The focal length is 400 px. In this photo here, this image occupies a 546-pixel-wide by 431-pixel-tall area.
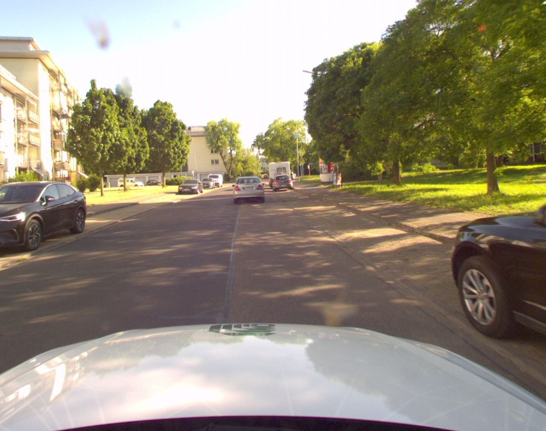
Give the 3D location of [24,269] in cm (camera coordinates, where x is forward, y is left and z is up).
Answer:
(736, 469, -100)

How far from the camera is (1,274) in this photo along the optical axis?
23.3 feet

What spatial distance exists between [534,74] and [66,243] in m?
11.7

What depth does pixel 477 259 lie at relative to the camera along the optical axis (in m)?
4.03

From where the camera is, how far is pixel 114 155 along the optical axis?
101 ft

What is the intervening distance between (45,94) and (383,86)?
50328mm

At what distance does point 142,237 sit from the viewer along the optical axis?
1070cm

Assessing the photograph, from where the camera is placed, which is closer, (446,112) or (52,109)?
(446,112)

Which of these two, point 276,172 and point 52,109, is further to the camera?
point 52,109

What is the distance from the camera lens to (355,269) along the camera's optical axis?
22.3 feet

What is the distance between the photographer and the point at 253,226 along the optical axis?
12.1 meters

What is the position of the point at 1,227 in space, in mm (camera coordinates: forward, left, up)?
(8488, 6012, -268)

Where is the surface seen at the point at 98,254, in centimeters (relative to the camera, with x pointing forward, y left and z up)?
(849, 376, -82)

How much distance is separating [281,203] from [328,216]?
687cm

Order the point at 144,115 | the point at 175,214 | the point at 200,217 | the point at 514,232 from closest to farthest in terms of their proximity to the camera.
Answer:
the point at 514,232 → the point at 200,217 → the point at 175,214 → the point at 144,115

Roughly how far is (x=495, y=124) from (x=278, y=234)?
6.04 metres

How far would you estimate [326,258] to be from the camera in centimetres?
759

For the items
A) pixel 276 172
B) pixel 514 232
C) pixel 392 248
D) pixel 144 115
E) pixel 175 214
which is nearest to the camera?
pixel 514 232

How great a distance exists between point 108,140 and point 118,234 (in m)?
20.8

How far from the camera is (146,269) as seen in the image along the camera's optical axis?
22.0 feet

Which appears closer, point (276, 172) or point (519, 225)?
point (519, 225)

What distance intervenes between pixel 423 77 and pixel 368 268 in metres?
10.8

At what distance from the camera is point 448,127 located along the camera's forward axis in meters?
14.7
